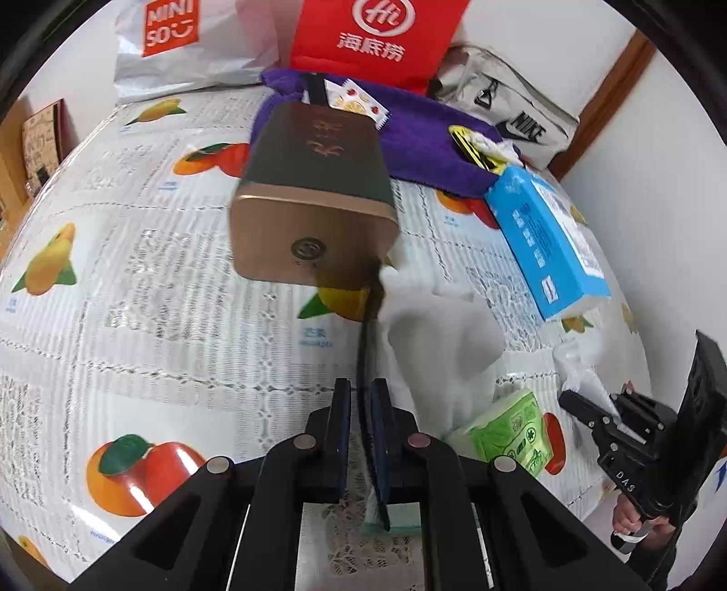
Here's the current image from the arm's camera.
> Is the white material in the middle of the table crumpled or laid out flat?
The white material is crumpled.
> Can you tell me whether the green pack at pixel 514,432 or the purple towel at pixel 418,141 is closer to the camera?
the green pack
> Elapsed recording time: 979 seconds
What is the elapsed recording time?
979 seconds
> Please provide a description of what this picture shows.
The picture shows a black gripper above a table with a fruit-patterned covering, on which there are a dark box-like object, a purple cloth, bags, a blue and white box, a green packet and white material, while a second black gripper is visible at the right.
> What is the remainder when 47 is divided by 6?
The remainder is 5.
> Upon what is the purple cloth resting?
The purple cloth is resting on a table covered with a fruit-patterned tablecloth.
